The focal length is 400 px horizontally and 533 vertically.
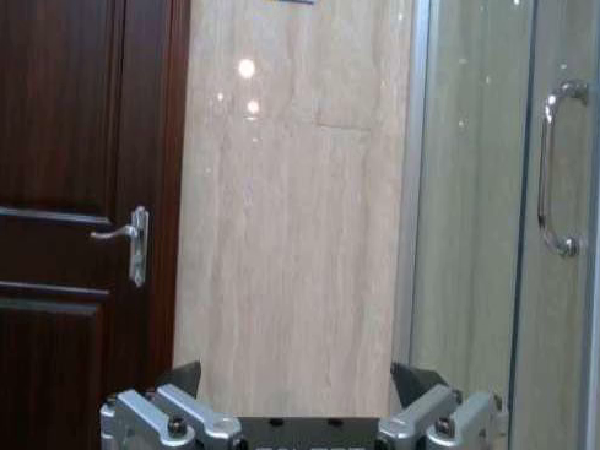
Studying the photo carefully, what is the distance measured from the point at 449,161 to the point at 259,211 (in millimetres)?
458

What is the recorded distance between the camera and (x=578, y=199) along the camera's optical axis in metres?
0.52

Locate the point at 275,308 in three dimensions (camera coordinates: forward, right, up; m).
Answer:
(0.942, -0.060, -0.149)

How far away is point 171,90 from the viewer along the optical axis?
35.69 inches

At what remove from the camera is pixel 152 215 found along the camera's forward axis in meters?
0.90

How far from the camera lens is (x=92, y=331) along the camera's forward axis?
0.98 metres

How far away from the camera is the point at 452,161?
946 millimetres

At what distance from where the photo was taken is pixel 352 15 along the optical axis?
98.0 cm

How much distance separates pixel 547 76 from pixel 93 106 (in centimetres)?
97.6

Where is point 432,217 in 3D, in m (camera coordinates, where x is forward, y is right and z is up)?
(0.955, 0.310, 0.013)

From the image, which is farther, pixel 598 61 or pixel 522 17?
pixel 522 17

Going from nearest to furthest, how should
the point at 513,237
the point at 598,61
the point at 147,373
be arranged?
1. the point at 598,61
2. the point at 513,237
3. the point at 147,373

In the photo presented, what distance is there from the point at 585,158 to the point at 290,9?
0.67 m

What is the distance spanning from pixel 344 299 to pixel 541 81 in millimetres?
537

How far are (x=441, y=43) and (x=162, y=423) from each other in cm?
99.6

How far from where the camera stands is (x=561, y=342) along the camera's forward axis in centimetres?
52.7

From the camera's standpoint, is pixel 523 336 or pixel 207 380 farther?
pixel 207 380

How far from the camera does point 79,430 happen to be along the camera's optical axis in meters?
0.97

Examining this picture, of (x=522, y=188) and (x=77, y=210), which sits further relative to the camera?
(x=77, y=210)

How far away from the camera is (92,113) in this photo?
99.8 cm

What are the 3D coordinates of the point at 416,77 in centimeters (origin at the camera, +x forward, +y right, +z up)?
(97.0, 27.6, 26.3)

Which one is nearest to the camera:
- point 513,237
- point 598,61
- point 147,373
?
point 598,61

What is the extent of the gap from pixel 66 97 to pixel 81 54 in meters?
0.09
